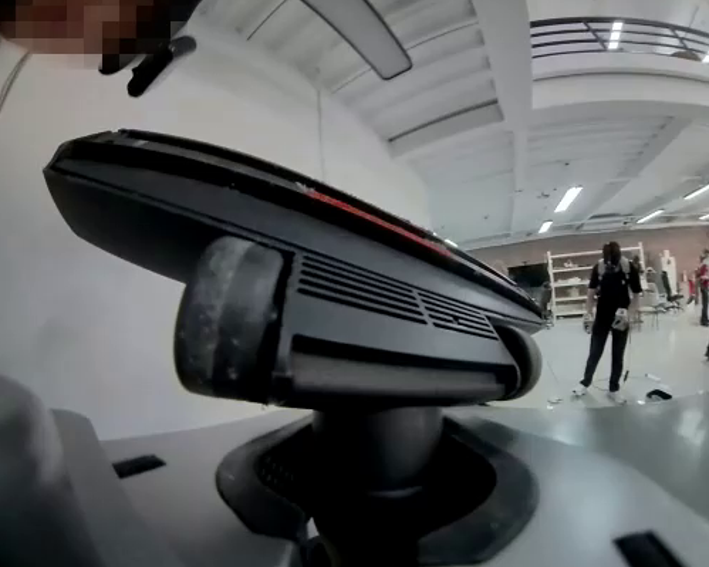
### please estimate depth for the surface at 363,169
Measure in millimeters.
1527mm

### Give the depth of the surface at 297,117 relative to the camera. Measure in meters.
1.092m

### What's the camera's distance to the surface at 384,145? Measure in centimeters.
185.0cm

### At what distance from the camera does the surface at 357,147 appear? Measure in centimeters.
150.7cm

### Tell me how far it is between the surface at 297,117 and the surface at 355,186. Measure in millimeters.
571mm

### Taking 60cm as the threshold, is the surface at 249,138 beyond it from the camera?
yes

